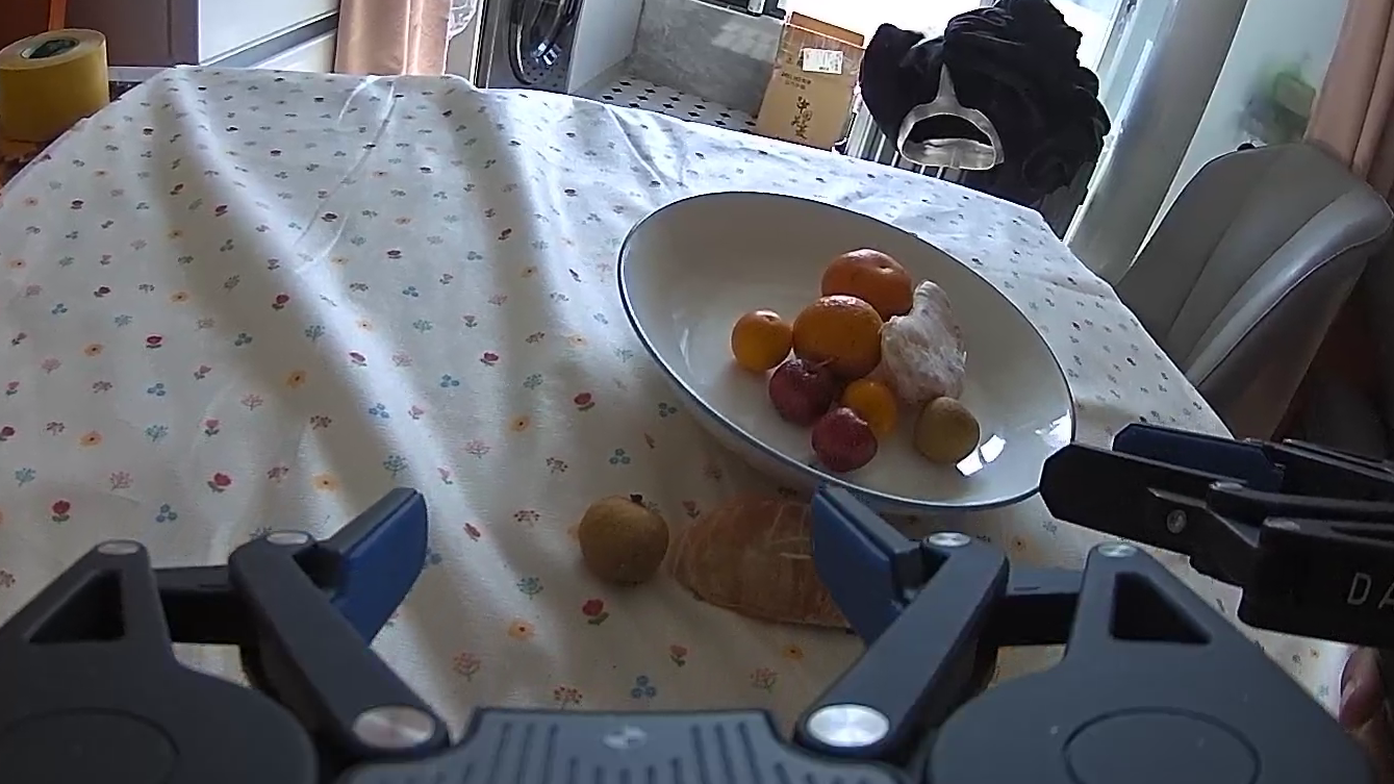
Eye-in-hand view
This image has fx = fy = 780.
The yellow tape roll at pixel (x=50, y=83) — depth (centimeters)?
36.1
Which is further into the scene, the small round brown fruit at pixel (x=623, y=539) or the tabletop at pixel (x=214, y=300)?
tabletop
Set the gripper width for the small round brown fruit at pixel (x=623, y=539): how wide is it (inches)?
1.1
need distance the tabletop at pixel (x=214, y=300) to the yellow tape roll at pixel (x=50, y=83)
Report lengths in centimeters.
23.3
